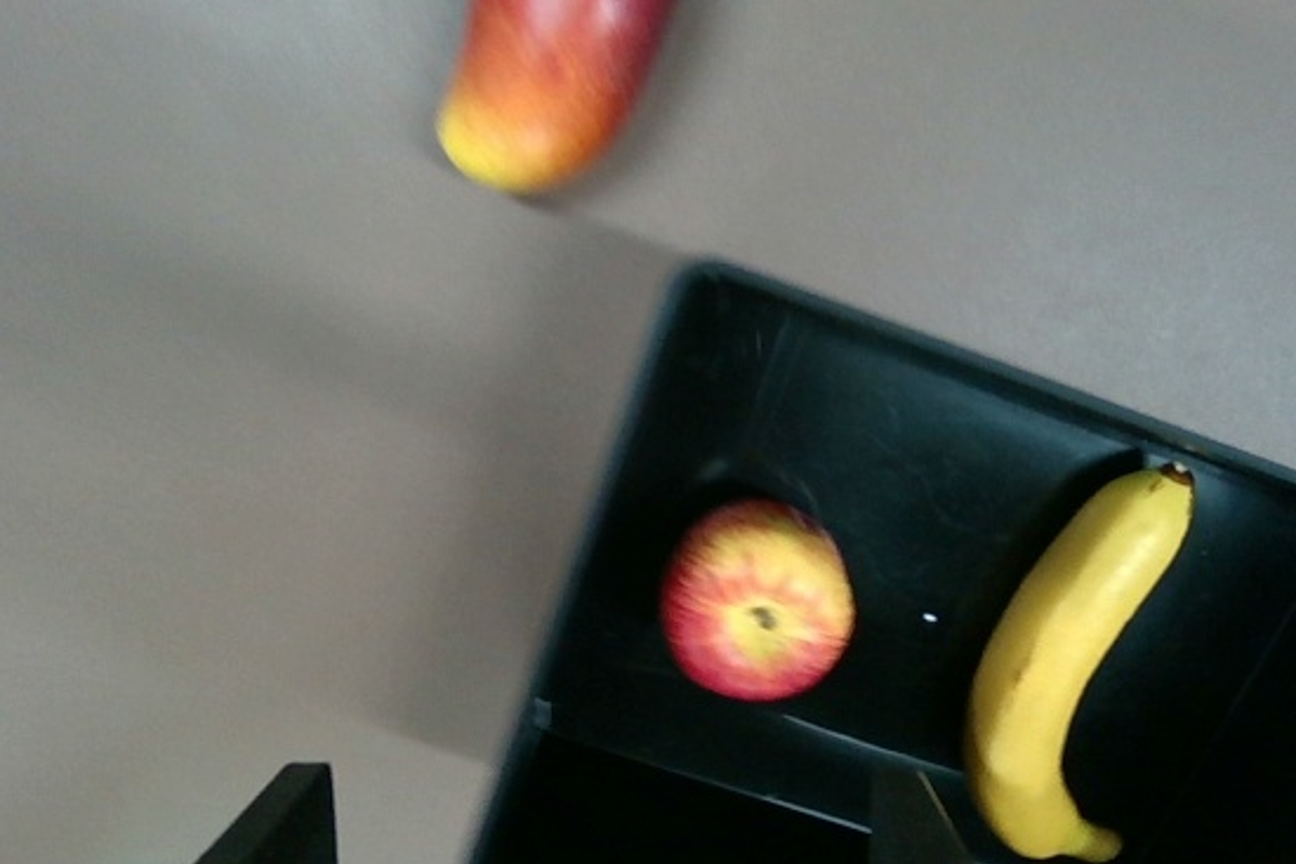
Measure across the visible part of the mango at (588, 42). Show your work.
Physical size ≈ 6.2 cm
Edges: (470, 8), (654, 61)
Size in pixels = √((654 - 470)² + (61 - 8)²) = 191 px
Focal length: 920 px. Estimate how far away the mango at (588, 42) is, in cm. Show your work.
Depth = focal length × physical size / size in pixels = 920 × 6.2 / 191 = 29.9 cm
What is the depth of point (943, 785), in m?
0.429
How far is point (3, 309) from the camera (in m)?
0.376
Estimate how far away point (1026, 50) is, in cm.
33.8
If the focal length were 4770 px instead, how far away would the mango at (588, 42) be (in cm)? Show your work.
Depth = focal length × physical size / size in pixels = 4770 × 6.2 / 191 = 154.8 cm
